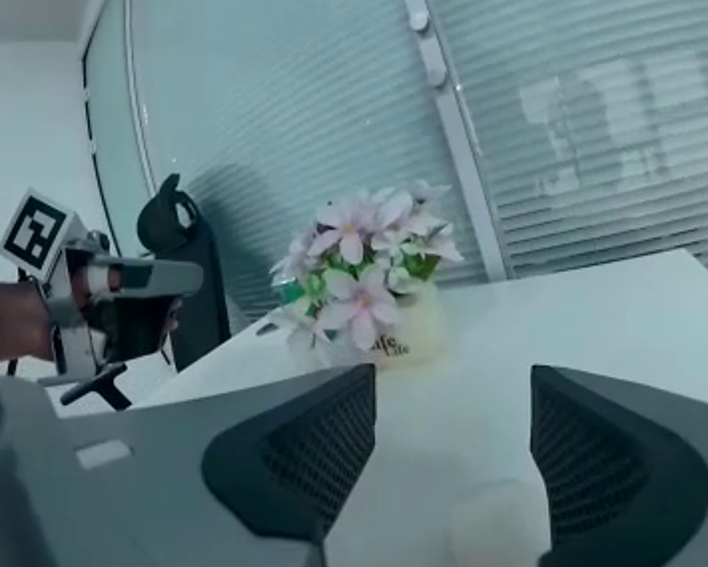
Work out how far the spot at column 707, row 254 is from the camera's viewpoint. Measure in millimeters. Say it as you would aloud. Two hundred fifty-one millimetres
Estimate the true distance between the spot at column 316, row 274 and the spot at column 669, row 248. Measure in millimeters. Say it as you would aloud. Four hundred ninety-four millimetres
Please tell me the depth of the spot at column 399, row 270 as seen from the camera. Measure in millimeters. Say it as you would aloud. Two hundred fifty-five millimetres
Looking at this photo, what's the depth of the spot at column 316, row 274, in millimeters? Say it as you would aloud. Two hundred seventy-three millimetres
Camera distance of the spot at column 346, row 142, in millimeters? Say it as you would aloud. Five hundred forty millimetres
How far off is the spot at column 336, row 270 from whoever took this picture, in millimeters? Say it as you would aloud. Two hundred forty-six millimetres
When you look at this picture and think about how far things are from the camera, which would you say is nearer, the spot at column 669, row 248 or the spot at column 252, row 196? The spot at column 669, row 248
